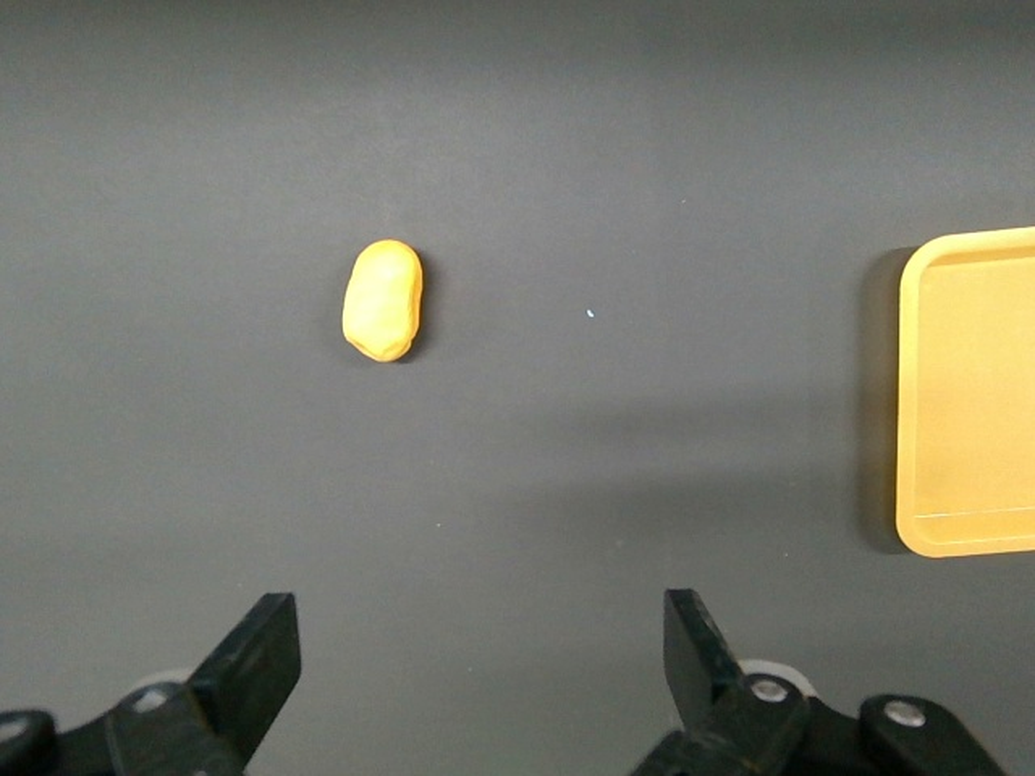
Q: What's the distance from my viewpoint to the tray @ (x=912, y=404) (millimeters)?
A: 496 mm.
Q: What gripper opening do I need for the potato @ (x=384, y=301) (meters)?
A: About 0.057 m, judging by the image.
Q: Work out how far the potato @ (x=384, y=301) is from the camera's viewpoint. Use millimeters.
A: Depth: 469 mm.
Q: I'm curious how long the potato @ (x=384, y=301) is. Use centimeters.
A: around 9.2 cm
